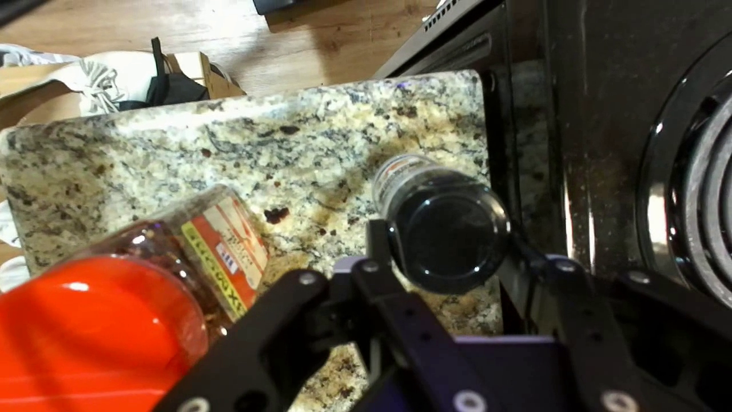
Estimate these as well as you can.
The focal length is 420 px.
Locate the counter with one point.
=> (274, 131)
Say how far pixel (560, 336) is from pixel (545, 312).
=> 2.8 centimeters
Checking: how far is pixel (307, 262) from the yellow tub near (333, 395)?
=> Not in this picture
